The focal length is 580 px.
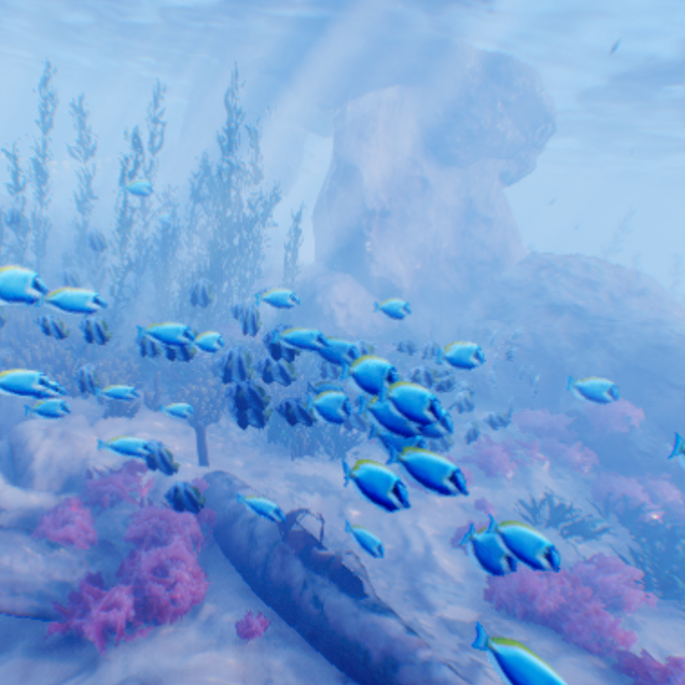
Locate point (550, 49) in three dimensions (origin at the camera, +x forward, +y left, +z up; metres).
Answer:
(23.73, -7.59, 10.91)

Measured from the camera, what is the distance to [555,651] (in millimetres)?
8181

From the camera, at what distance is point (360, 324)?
22.1 m

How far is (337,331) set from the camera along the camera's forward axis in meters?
21.7

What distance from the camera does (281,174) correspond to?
39.2 m

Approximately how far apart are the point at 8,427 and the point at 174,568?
722cm

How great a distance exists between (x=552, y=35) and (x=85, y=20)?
75.5 feet

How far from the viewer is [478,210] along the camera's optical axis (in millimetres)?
25660

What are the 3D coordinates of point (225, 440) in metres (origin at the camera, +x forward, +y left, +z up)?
(13.87, 2.95, -2.44)

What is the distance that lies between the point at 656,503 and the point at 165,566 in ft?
40.5

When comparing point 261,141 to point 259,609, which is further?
point 261,141

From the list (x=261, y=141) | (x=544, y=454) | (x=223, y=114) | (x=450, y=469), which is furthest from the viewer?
(x=261, y=141)

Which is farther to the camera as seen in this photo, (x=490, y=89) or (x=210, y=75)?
(x=210, y=75)

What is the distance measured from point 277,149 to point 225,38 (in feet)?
29.6

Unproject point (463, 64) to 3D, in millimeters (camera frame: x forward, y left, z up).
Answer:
(24358, -4551, 10864)

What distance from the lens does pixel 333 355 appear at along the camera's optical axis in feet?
25.8

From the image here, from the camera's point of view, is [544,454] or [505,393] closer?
[544,454]

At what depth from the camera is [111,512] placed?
9.86 metres

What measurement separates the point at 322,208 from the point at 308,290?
20.6 feet

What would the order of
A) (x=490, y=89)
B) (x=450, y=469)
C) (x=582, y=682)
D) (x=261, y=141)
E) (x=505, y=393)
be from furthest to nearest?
(x=261, y=141) → (x=490, y=89) → (x=505, y=393) → (x=582, y=682) → (x=450, y=469)

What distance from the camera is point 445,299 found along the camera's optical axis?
24.6 meters

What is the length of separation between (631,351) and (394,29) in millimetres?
15207

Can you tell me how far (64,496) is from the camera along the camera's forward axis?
8.93m
